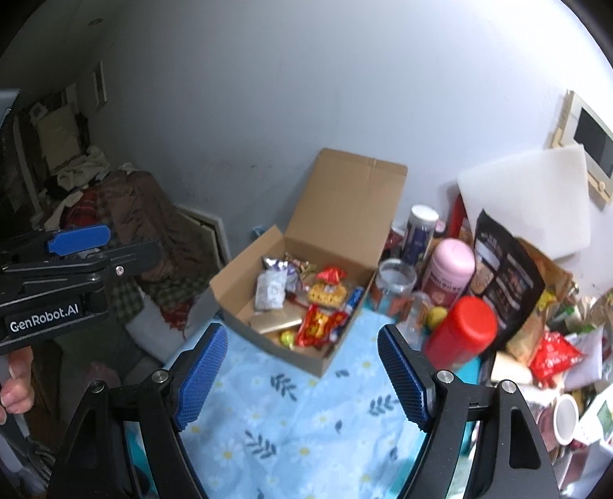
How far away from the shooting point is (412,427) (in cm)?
30.4

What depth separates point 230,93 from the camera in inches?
24.39

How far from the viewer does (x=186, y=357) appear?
0.083 m

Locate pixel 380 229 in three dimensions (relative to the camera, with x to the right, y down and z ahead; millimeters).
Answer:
(156, -43, 500)

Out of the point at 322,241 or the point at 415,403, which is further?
the point at 322,241

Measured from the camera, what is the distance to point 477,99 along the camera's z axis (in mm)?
324

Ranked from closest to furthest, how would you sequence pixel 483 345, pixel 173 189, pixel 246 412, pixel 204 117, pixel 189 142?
pixel 483 345
pixel 246 412
pixel 204 117
pixel 189 142
pixel 173 189

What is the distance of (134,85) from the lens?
81.3cm

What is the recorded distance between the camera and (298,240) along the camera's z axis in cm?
56.2

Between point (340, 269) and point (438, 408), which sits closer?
point (438, 408)

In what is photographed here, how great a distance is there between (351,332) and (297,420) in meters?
0.209

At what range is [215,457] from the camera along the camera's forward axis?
0.263 metres

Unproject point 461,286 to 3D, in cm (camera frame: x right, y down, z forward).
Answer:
(32.5, 7.4, 42.8)

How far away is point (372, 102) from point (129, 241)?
860 mm

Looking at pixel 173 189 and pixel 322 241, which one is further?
pixel 173 189

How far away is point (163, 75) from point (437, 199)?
1.115 meters

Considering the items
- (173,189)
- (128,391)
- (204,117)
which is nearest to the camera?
(128,391)

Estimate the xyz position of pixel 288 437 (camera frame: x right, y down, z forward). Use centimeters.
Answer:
(-2.8, 30.4, 30.6)

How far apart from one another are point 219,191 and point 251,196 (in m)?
0.179

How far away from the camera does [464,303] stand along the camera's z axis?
339mm

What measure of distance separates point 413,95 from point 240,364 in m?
0.648

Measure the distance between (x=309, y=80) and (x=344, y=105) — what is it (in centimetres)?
11.4

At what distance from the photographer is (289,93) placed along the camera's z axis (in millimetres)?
537
